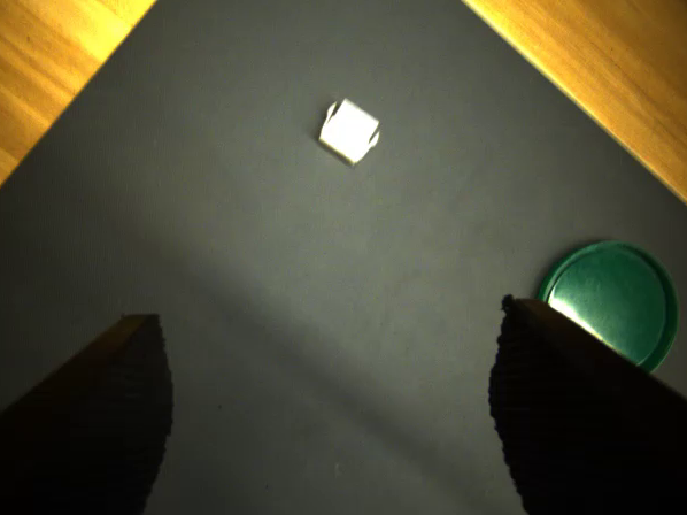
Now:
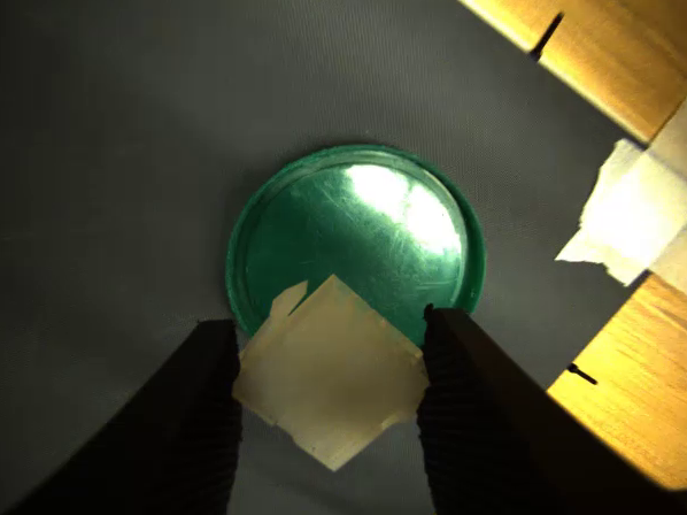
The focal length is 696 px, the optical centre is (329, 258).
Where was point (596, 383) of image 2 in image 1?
out of view
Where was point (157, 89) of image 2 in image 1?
[568, 210]
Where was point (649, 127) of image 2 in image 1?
out of view
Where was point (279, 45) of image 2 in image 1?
[635, 193]
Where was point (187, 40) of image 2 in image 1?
[587, 185]
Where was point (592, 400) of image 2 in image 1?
out of view
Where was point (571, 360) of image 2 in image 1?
out of view
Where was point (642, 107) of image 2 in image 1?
out of view
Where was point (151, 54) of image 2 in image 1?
[567, 190]
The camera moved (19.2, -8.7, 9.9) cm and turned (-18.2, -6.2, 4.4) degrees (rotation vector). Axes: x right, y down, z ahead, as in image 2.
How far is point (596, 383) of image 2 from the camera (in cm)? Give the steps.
Same point in image 1: out of view, so can't triangulate
Depth ≈ 23.3 cm
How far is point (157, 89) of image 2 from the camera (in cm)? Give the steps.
Same point in image 1: (568, 210)
Lens distortion: small
Without the rotation = (568, 210) rotated by (18.2, 6.2, -4.4) degrees = (667, -58)
Parallax in x = 667 − 157 = 510 px
Pixels from centre = 667 − 329 = 338 px
Depth = (focal length × move right − pixels from centre × move ahead) / parallax = (696 × 19.2 − 338 × 9.9) / 510 = (13363.2 − 3346.2) / 510 = 10017 / 510 = 19.6 cm
